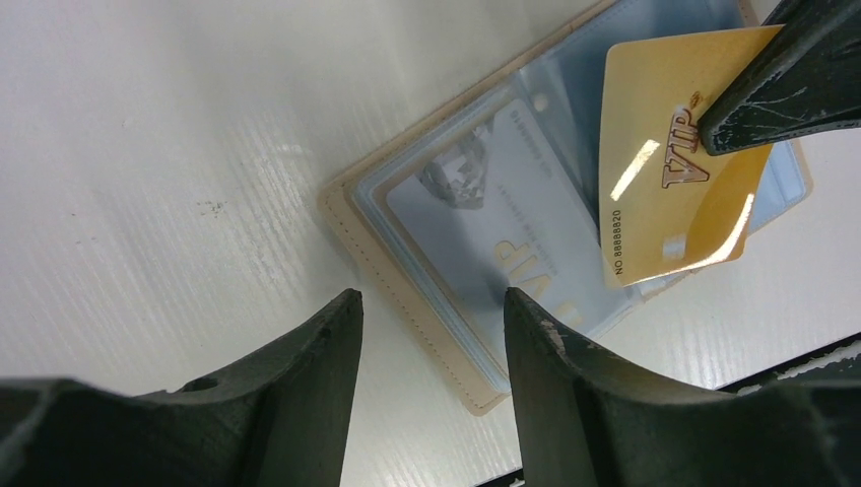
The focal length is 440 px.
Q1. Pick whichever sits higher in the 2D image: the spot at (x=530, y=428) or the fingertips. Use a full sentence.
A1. In the 2D image, the fingertips appear higher than the spot at (x=530, y=428).

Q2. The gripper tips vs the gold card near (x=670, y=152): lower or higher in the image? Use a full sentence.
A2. In the image, the gripper tips appear lower than the gold card near (x=670, y=152).

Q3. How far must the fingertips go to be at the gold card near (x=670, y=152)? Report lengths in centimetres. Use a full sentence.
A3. From the fingertips, the distance to the gold card near (x=670, y=152) comes to 8.9 cm.

